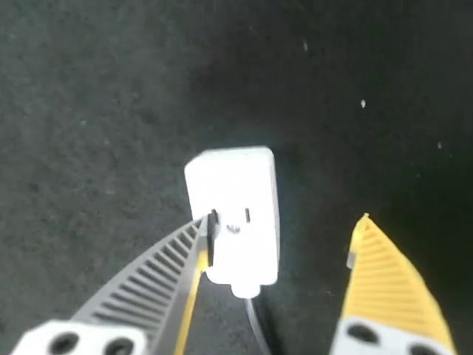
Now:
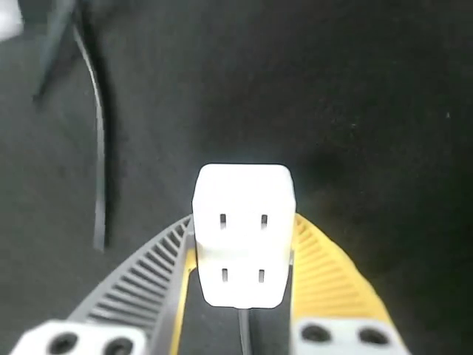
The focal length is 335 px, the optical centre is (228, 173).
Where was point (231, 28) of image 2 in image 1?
out of view
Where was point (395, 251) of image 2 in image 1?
hidden
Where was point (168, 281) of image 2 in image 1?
on the gripper
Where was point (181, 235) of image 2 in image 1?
on the gripper
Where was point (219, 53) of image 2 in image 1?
out of view
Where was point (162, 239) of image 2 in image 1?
on the gripper
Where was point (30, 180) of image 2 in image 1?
out of view
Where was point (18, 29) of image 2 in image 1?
out of view
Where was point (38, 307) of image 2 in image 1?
out of view
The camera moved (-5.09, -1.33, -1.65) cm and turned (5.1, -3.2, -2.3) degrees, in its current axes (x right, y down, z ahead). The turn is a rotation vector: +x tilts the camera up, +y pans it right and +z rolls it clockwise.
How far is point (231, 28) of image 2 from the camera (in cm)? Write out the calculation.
Match in image 1: out of view, so can't triangulate
Depth ≈ 12.7 cm
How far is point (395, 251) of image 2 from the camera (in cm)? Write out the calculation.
Match in image 1: hidden, so can't triangulate
Depth ≈ 14.3 cm
